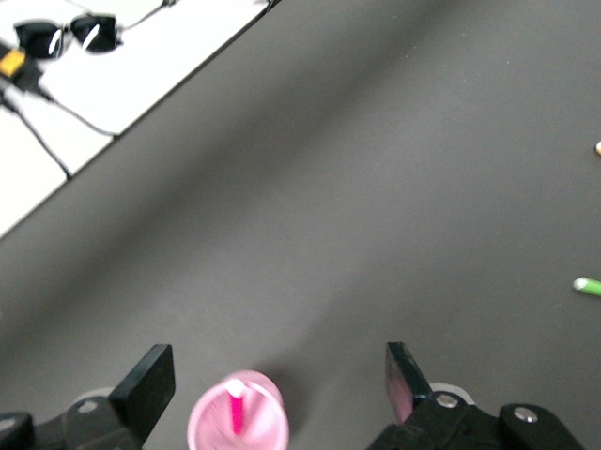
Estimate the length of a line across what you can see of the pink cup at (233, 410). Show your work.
Actual size ≈ 8.7 cm
Edge pixels: (192, 410), (284, 410)
Size in the image = 284 - 192 = 92 px
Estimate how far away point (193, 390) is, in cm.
42.6
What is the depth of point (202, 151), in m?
0.503
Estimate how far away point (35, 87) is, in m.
0.510
